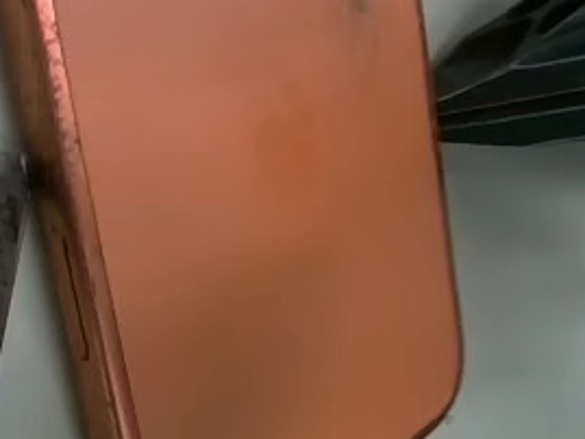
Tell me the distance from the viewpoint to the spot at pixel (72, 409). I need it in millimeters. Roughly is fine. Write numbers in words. One hundred eight millimetres
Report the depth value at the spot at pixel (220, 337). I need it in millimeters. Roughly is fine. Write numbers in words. One hundred ten millimetres
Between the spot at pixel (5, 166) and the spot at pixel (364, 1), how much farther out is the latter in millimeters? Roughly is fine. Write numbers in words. Thirty-five millimetres
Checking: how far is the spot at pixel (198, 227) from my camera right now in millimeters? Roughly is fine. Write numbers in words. One hundred six millimetres
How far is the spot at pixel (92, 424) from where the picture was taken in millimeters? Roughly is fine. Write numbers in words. One hundred five millimetres
